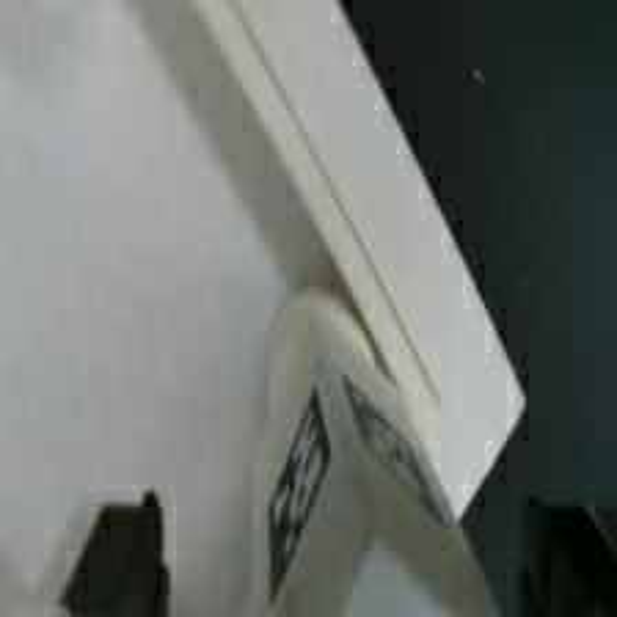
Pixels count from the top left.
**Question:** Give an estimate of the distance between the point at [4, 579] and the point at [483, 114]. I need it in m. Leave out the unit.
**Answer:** 0.189

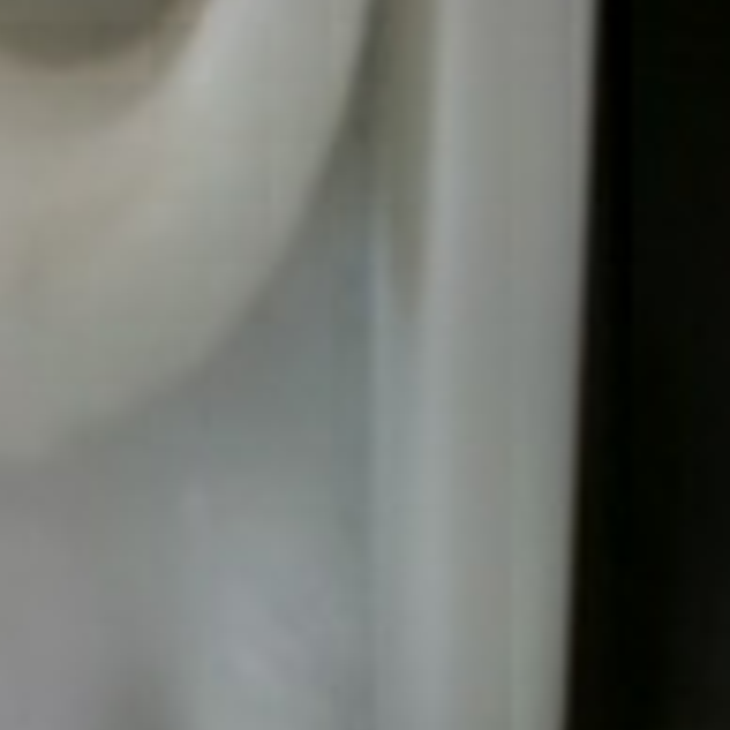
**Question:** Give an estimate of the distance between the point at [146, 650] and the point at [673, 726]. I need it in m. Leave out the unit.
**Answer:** 0.045

